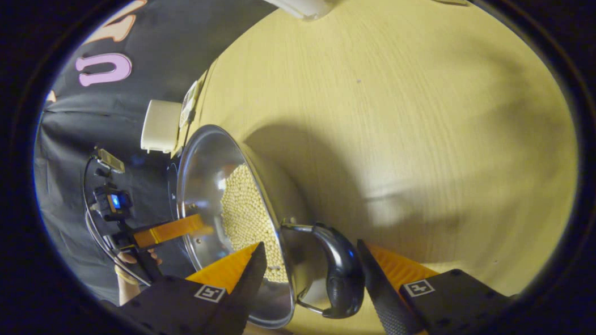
Depth of the pot at (210, 176) from the viewer? Answer in cm. Answer in a sentence.
=> The image puts the pot at (210, 176) at a depth of 28.0 cm.
what is the distance from camera to the point at (190, 127) minus the distance to the point at (442, 80)
Answer in cm. Answer in a sentence.
=> Relative to the camera, the point at (190, 127) is deeper than the point at (442, 80) by 39.7 cm.
Where along the depth axis is the point at (233, 219), counting from the camera? Answer in cm. Answer in a sentence.
=> The image puts the point at (233, 219) at a depth of 26.2 cm.
how far away is the pot at (210, 176) from the point at (190, 127)
Answer in cm. Answer in a sentence.
=> The point at (190, 127) and the pot at (210, 176) sit about 33.1 cm from each other.
Taking depth into account, what's the distance between the point at (233, 219) and the point at (378, 71)? Answer in cm. Answer in a sentence.
=> A straight line from the point at (233, 219) to the point at (378, 71) would be 29.2 cm long.
Depth to the point at (159, 113), please. Answer in cm. Answer in a sentence.
=> The distance from the camera to the point at (159, 113) is 56.1 cm.
In the actual world, the point at (246, 56) is how far from the point at (442, 80)? Answer in cm. Answer in a sentence.
=> The point at (442, 80) lies at a distance from the point at (246, 56) of about 35.2 cm.
